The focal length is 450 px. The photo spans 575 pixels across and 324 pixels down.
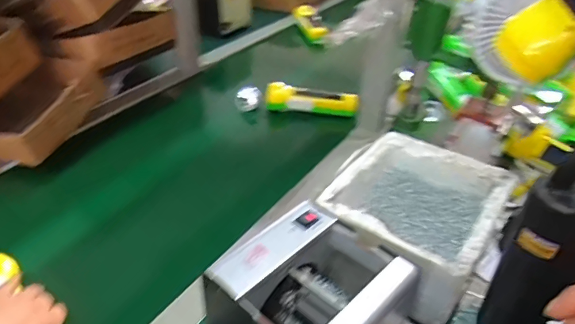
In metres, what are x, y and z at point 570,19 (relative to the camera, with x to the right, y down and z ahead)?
(0.186, -0.093, 0.310)

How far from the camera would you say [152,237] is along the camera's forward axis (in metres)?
1.196

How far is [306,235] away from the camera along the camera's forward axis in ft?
1.260

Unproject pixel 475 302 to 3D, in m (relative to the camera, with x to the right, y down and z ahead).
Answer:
(0.211, 0.159, 0.511)

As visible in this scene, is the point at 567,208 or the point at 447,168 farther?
the point at 447,168

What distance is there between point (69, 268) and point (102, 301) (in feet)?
0.399

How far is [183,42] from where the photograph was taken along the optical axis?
0.951 metres

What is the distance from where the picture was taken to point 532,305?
1.013 feet

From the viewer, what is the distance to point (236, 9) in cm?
114.5

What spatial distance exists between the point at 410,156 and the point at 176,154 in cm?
72.4

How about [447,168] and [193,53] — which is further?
[193,53]

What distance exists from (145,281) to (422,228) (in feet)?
2.852

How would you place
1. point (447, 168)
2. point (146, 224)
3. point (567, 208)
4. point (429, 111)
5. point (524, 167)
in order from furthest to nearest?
point (146, 224)
point (429, 111)
point (524, 167)
point (447, 168)
point (567, 208)

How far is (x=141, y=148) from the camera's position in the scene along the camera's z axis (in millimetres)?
1120

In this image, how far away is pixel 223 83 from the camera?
1.275m

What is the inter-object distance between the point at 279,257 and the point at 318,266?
82 mm

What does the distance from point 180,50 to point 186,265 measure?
60.2cm

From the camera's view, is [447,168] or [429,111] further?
[429,111]

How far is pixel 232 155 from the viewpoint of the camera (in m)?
1.216

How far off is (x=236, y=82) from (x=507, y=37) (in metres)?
1.016

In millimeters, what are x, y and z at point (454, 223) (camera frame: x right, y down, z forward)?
(206, 76, 562)

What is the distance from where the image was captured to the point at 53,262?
3.377 ft

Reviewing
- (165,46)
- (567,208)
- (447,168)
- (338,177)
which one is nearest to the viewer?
(567,208)
